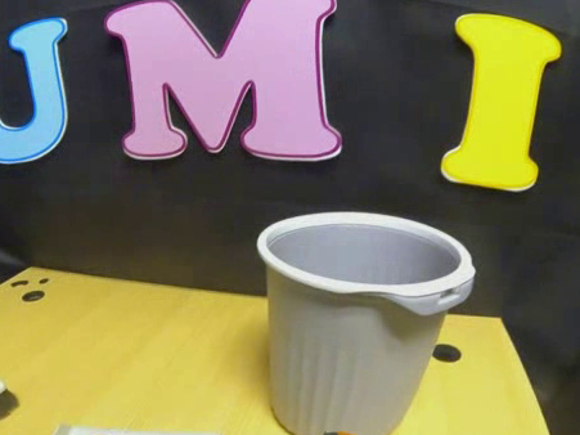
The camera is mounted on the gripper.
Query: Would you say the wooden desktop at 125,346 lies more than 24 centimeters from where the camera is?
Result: Yes.
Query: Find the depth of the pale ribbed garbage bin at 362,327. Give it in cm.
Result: It's 33.5 centimeters away.
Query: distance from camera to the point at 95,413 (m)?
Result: 0.421 meters from the camera.
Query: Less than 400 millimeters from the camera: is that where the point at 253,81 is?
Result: No.
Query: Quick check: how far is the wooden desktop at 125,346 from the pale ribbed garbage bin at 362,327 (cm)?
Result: Estimated: 41.8 centimeters.
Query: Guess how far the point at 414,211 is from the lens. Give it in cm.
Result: Close to 64.3 centimeters.
